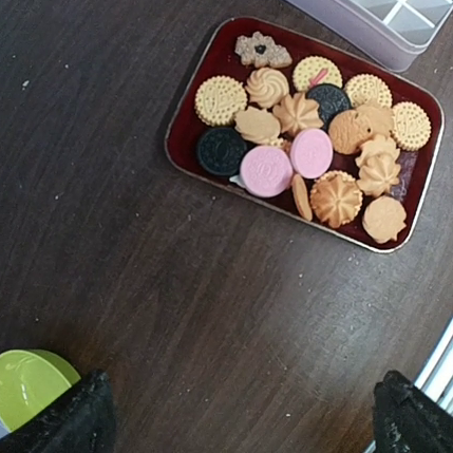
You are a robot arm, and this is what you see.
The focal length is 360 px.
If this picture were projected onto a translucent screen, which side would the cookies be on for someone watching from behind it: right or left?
left
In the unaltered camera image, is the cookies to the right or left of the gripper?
right
